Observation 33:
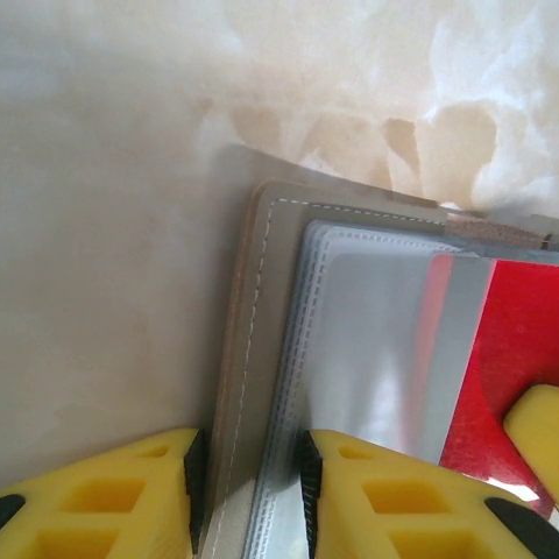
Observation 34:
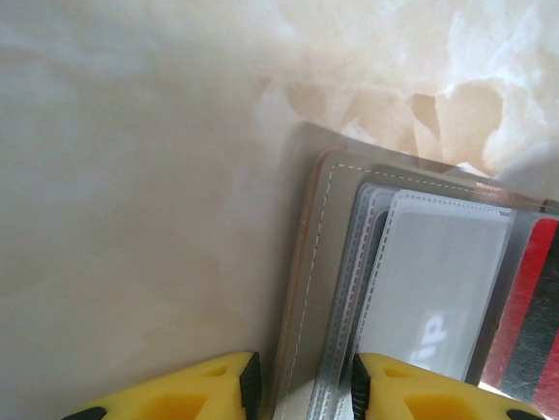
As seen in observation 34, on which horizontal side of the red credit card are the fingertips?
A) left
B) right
A
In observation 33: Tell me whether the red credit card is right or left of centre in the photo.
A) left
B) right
B
